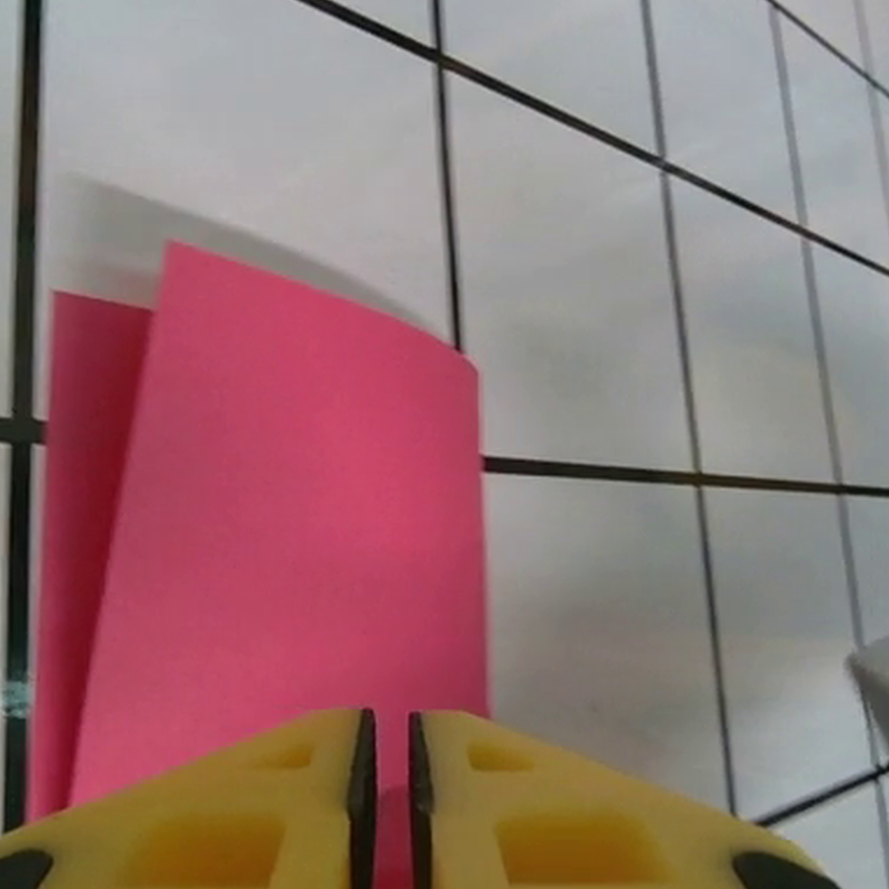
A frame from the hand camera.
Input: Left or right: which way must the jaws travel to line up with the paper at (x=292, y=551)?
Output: I'm going with left.
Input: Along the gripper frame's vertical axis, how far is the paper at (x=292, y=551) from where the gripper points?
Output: Move the gripper 26 millimetres down.
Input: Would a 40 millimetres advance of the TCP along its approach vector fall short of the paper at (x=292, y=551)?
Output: Yes
